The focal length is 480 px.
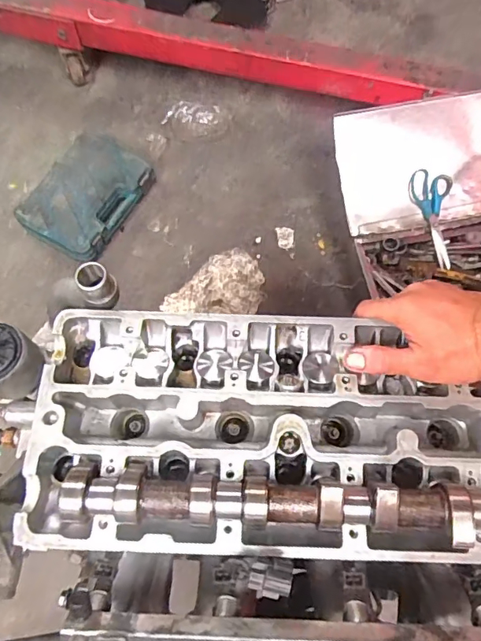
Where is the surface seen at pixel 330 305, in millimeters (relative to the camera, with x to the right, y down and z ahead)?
(198, -34, 1056)

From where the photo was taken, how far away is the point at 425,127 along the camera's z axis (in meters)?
0.965

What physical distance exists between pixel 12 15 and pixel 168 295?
71.9 centimetres

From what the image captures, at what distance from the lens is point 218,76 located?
1.162m

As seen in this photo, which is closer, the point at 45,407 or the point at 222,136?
the point at 45,407

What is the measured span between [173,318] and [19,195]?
87.0 centimetres

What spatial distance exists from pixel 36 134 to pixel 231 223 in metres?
0.537

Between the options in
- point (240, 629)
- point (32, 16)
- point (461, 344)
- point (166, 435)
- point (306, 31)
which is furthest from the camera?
point (306, 31)

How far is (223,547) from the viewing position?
35.2 centimetres

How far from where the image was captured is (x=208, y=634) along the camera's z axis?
320 millimetres

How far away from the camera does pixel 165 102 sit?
1194 mm

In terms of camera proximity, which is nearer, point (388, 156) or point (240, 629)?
point (240, 629)

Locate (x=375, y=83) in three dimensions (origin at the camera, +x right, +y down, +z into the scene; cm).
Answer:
(28.7, -50.3, 101.8)

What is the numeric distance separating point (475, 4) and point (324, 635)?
1.624 metres

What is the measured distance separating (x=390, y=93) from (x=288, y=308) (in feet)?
1.675

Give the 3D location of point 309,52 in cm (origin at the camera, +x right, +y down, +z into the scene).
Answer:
(14.4, -55.7, 100.0)

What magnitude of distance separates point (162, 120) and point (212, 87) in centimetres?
14.4

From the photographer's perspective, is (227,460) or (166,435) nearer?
(227,460)

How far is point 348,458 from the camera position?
1.235 feet

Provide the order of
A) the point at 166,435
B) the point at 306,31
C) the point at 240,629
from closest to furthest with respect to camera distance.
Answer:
the point at 240,629
the point at 166,435
the point at 306,31

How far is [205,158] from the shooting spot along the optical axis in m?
1.132

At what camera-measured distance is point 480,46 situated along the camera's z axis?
4.236ft

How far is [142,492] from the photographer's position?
356mm
